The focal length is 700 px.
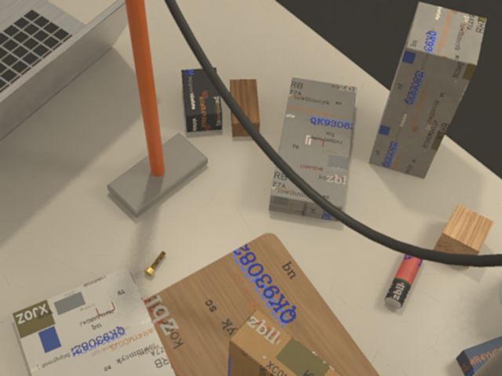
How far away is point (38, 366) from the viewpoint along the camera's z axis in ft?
2.356

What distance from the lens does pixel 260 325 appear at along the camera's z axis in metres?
0.589

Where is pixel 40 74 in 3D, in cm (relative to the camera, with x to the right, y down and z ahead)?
(-21.8, -11.8, 72.3)

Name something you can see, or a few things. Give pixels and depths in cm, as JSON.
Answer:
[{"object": "box", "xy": [427, 88], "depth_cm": 74.2}]

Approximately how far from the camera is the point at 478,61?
2.045m

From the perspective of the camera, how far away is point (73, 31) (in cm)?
96.7

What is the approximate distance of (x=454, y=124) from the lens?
1.918 meters

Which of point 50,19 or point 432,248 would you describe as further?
point 50,19

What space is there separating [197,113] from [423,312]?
35.8 cm

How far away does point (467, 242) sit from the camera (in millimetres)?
778

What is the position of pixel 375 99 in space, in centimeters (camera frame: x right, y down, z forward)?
(16.7, -11.9, 93.9)

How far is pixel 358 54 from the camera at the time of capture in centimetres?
204.2

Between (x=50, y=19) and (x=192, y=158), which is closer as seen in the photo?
(x=192, y=158)

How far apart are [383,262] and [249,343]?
281 millimetres

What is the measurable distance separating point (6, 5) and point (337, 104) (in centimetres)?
49.0

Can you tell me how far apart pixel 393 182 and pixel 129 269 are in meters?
0.339

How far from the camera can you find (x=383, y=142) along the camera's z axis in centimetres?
83.9

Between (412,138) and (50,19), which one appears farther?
(50,19)
